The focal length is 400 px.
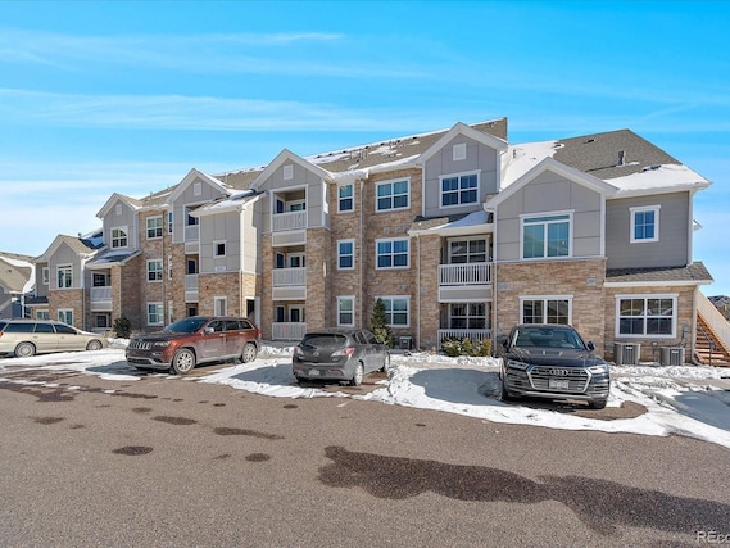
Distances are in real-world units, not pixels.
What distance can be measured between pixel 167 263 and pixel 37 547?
25.5 m

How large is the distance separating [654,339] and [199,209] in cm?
2280

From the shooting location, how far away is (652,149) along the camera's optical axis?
733 inches

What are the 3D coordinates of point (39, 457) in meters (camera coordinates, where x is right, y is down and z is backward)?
(-4.52, 2.54, -5.55)

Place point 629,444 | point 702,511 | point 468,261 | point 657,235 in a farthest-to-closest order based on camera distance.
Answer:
point 468,261 → point 657,235 → point 629,444 → point 702,511

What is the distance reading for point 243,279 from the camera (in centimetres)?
2141

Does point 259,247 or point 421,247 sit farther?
point 259,247

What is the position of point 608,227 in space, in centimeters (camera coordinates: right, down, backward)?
(1018, -194, -1645)

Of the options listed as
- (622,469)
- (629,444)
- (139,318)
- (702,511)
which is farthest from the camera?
(139,318)

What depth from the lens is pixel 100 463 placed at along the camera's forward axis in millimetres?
5347

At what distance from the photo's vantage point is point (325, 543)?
11.5ft

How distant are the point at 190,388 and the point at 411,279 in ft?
38.7

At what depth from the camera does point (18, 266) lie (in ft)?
142

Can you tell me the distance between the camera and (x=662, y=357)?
1442cm

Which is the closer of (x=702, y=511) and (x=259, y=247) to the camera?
(x=702, y=511)

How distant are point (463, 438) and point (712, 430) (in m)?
4.57

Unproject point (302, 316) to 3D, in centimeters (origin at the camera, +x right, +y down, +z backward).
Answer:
(-365, 245, -2308)

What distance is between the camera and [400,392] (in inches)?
394

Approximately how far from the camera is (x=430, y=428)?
709 centimetres

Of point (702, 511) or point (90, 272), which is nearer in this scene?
point (702, 511)

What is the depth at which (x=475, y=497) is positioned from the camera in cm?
441

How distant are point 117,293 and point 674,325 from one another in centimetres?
3047

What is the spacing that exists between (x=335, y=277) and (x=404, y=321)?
453 centimetres
